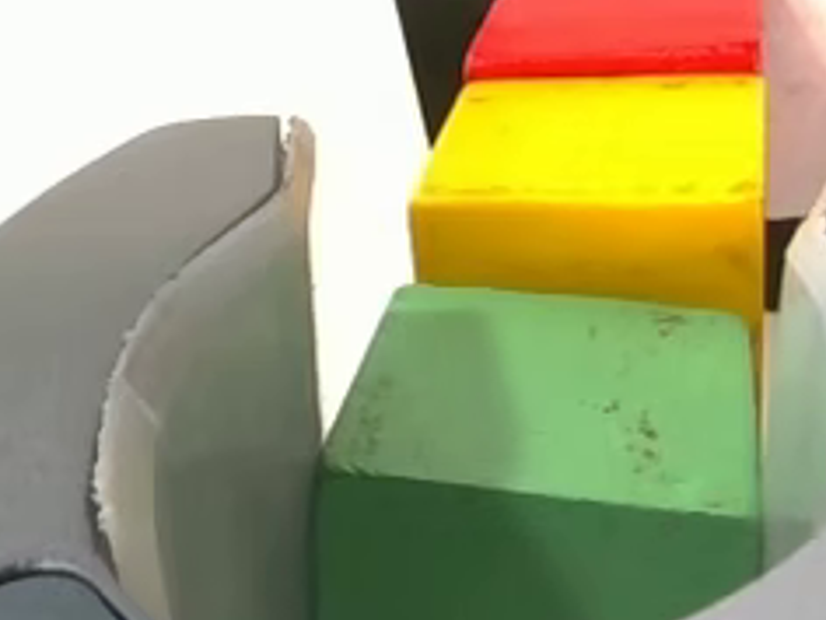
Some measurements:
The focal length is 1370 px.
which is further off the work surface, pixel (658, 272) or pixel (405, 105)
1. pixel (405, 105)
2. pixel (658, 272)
2
